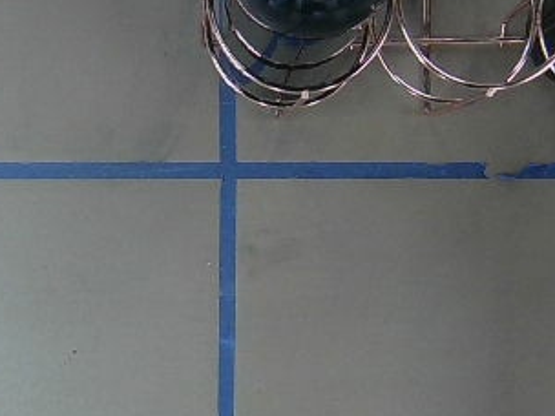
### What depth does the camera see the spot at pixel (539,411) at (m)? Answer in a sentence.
From where the picture was taken, the spot at pixel (539,411) is about 0.530 m away.

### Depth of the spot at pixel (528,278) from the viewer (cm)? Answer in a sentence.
In camera coordinates, the spot at pixel (528,278) has a depth of 53.0 cm.

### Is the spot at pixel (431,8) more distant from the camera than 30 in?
No

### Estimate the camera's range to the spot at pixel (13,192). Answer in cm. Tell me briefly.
The spot at pixel (13,192) sits 50.2 cm from the camera.

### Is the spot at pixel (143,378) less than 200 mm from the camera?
No

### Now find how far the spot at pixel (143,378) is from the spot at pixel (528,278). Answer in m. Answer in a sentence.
The spot at pixel (528,278) and the spot at pixel (143,378) sit about 0.243 m from each other.

